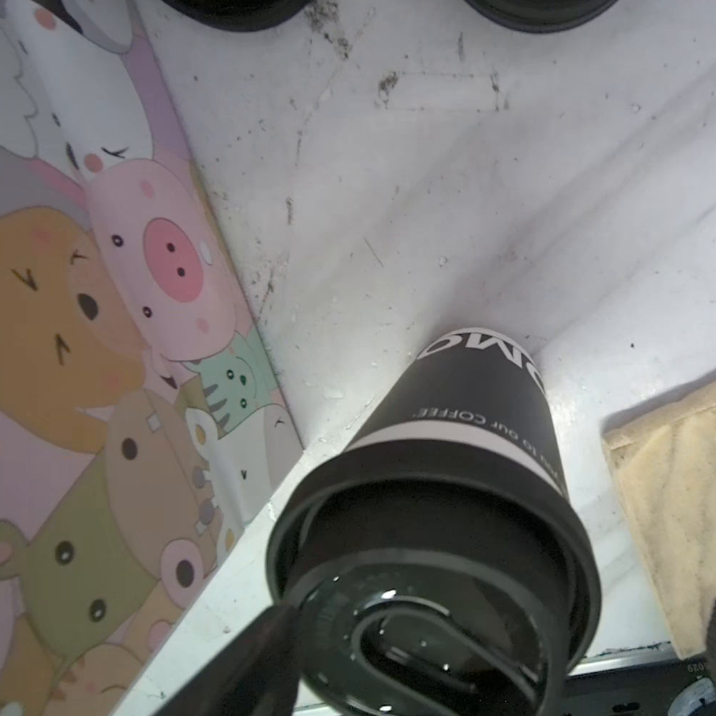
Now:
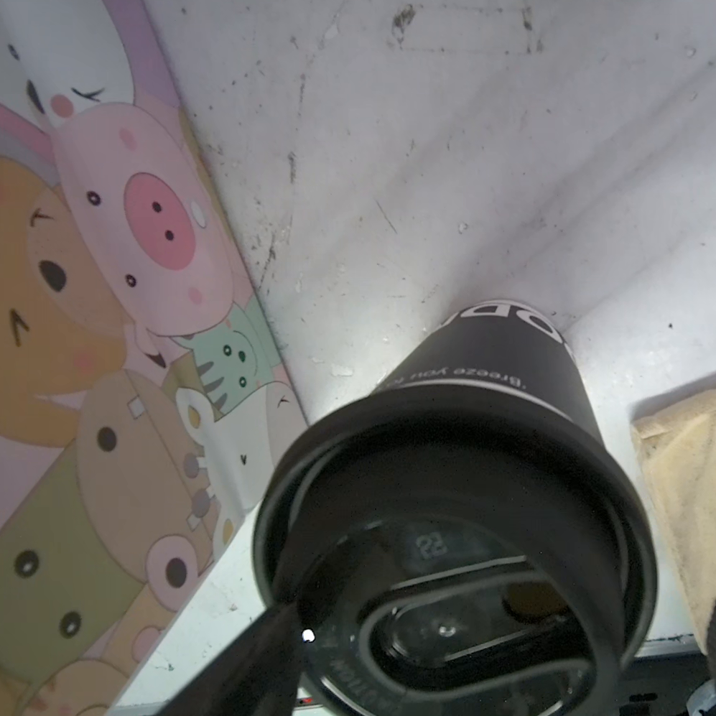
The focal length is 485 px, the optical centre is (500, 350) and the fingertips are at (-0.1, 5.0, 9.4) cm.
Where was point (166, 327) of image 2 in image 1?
[176, 352]
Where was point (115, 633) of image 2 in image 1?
[133, 623]
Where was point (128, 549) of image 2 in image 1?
[145, 548]
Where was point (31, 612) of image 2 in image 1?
[67, 595]
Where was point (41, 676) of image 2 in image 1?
[73, 653]
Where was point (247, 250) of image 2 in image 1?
[247, 284]
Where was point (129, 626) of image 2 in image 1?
[144, 618]
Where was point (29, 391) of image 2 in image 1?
[69, 404]
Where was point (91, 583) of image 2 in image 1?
[114, 575]
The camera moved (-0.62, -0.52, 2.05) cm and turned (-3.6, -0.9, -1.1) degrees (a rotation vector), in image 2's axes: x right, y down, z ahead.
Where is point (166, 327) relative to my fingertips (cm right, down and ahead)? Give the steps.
Same point in image 1: (176, 352)
Lens distortion: small
Without the rotation = (176, 352) rotated by (3.6, 0.9, 1.1) degrees = (187, 316)
Shift in x = 187 - 166 = 21 px
Pixels from centre = 187 - 500 = -313 px
Depth = (focal length * move right - pixels from centre * move ahead) / shift = (485 * (-0.62) - (-313) * 2.05) / 21 = (-300.7 - (-641.65)) / 21 = 340.95 / 21 = 16.2 cm
Right of the camera = (x - centre x) * depth / focal length = (166 - 500) * 16.2 / 485 = -11.2 cm
Down from the camera = (y - centre y) * depth / focal length = (327 - 350) * 16.2 / 485 = -0.8 cm
Offset = (right, down, depth) - fingertips = (-11.2, -0.8, 16.2) - (-0.1, 5.0, 9.4) = (-11.1, -5.8, 6.8) cm
Between the fingers? no
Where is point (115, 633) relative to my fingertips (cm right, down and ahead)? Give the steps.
Same point in image 1: (133, 623)
Lens distortion: small
Without the rotation = (133, 623) rotated by (3.6, 0.9, 1.1) degrees = (152, 575)
Shift in y = 575 - 633 = -58 px
Pixels from centre = 575 - 350 = 225 px
Depth = (focal length * move down - pixels from centre * move ahead) / shift = (485 * (-0.52) - 225 * 2.05) / (-58) = (-252.2 - 461.25) / (-58) = -713.45 / (-58) = 12.3 cm
Right of the camera ≈ -9.8 cm
Down from the camera ≈ 6.8 cm
Offset = (right, down, depth) - fingertips = (-9.8, 6.8, 12.3) - (-0.1, 5.0, 9.4) = (-9.7, 1.8, 2.9) cm
Between the fingers? no
